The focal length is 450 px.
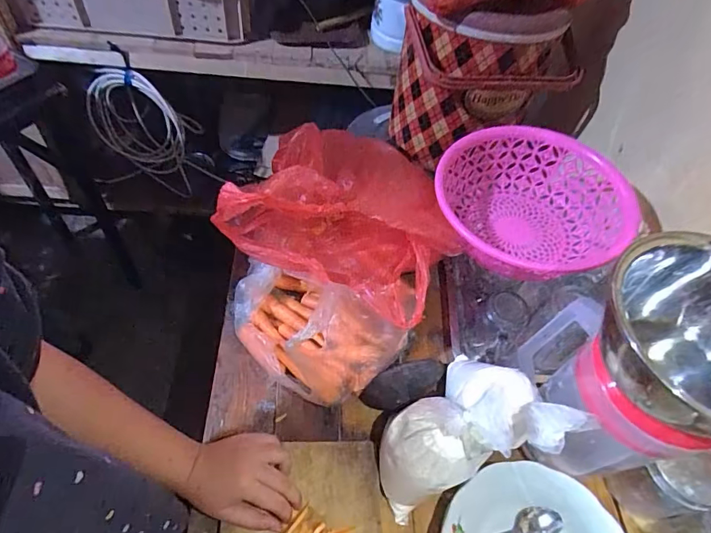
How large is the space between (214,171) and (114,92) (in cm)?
34.9

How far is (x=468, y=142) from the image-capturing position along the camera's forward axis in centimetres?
68.1

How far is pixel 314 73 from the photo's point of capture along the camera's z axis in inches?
45.20

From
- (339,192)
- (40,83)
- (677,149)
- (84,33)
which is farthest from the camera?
(84,33)

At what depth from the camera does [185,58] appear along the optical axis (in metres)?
1.11

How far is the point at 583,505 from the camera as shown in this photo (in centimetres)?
52.2

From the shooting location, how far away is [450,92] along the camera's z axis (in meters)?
0.79

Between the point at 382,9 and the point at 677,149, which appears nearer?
the point at 677,149

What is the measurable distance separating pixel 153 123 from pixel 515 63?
0.94m

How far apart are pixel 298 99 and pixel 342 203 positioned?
37.58 inches

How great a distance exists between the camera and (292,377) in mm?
593

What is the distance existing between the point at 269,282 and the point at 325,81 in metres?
0.75

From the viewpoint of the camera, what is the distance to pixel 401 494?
1.647 ft

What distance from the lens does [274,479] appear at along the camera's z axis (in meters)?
0.48

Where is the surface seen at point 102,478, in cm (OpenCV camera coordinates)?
(-16.7, 14.0, 29.2)

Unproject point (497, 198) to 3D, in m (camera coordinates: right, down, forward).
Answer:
(0.225, -0.109, 0.726)

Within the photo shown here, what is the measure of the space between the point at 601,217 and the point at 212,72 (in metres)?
0.96

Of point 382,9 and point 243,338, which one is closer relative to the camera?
point 243,338

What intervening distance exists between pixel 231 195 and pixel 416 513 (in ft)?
1.38

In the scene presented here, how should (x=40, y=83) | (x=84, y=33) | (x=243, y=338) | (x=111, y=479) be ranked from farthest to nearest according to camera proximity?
(x=84, y=33) → (x=40, y=83) → (x=243, y=338) → (x=111, y=479)

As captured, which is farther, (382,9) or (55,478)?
(382,9)

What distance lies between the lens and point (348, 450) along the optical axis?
21.77 inches

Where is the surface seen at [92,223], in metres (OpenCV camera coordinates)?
(-0.914, -0.151, 1.539)
